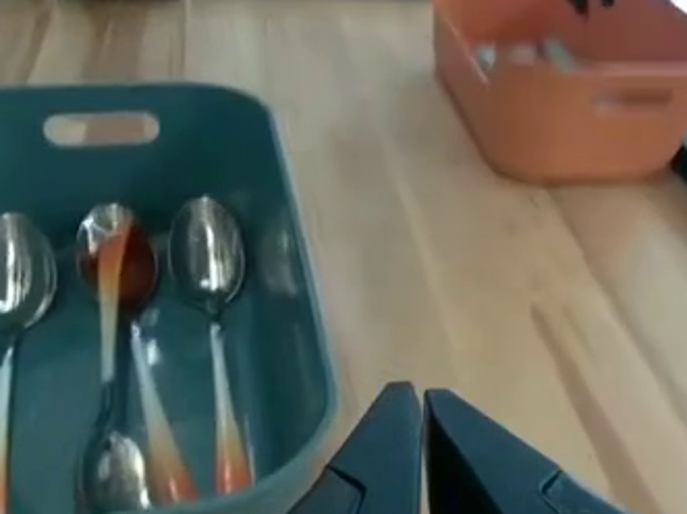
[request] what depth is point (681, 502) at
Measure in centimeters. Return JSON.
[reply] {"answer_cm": 24.4}
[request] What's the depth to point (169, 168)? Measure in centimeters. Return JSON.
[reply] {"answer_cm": 31.5}
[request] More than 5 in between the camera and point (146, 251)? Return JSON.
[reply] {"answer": true}
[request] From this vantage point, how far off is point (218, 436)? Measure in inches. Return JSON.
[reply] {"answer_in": 9.9}
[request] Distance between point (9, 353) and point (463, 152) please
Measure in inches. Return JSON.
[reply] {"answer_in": 11.0}
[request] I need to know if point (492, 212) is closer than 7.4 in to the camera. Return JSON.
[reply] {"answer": false}
